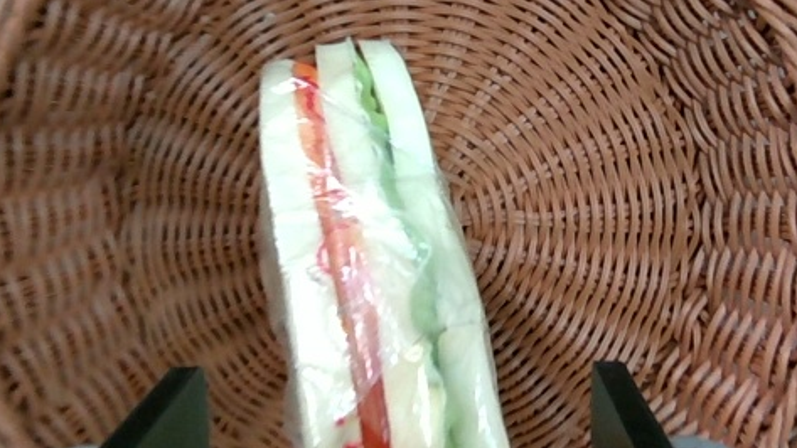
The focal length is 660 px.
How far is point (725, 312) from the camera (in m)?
0.235
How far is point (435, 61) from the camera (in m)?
0.245
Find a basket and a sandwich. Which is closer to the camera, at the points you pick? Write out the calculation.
Basket: pixel (624, 64), depth ≈ 24.5 cm
Sandwich: pixel (368, 272), depth ≈ 16.0 cm
Compare the depths: 16.0 < 24.5
Closer: sandwich
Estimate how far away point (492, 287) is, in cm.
24.7
